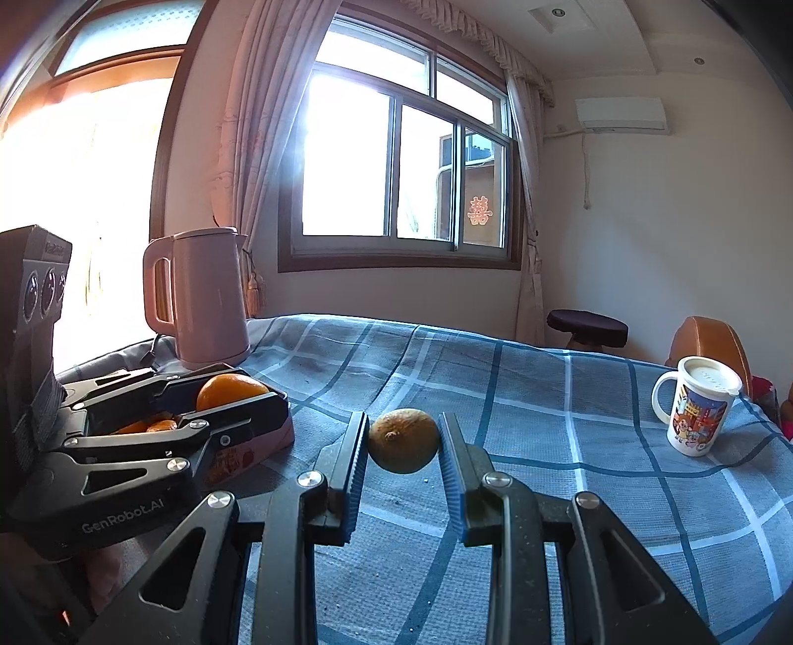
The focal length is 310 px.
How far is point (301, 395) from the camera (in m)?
0.372
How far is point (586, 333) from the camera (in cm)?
170.0
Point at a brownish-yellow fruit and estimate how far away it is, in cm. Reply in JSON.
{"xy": [403, 440], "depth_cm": 10.2}
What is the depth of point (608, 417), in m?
0.311
